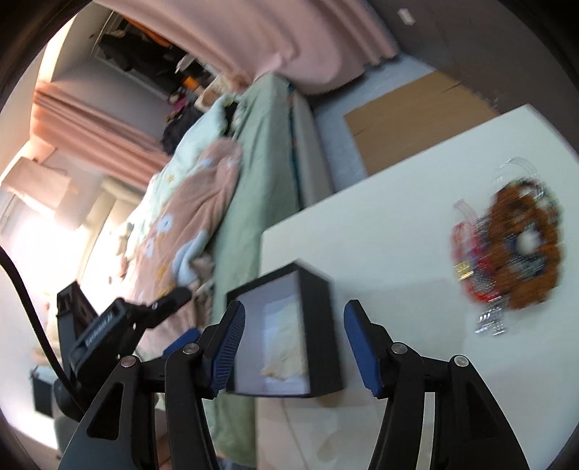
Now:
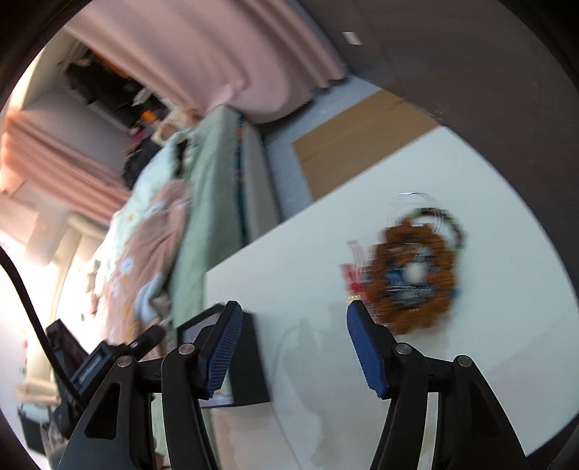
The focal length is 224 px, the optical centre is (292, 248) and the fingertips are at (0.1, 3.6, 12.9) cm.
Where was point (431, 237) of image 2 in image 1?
[535, 209]
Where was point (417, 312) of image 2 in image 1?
[533, 285]
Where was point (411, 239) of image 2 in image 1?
[518, 208]
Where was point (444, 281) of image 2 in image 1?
[552, 254]
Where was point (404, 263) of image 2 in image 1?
[516, 231]
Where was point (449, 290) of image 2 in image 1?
[556, 265]
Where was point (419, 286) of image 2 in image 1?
[529, 258]
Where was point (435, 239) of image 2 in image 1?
[538, 211]
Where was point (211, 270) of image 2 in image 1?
[269, 230]
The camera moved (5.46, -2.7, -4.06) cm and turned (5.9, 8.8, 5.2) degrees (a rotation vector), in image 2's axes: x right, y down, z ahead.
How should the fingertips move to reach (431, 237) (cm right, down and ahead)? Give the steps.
Same point in image 1: (535, 209)
Lens distortion: too large to triangulate
Depth ≈ 16.1 cm
Right of the camera ≈ 11.6 cm
Down from the camera ≈ -0.9 cm
Offset = (right, down, depth) − fingertips = (11.6, -0.9, 16.1) − (0.1, 3.6, 12.9) = (11.5, -4.5, 3.2) cm
Would closing now pinch that exact spot? no
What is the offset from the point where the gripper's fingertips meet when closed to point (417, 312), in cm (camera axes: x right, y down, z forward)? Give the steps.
Same point in image 1: (533, 285)
Lens distortion: too large to triangulate
Depth ≈ 13.8 cm
Right of the camera ≈ 8.9 cm
Down from the camera ≈ 4.6 cm
Offset = (right, down, depth) − fingertips = (8.9, 4.6, 13.8) − (0.1, 3.6, 12.9) = (8.8, 1.0, 0.9) cm
Would closing now pinch that exact spot? no
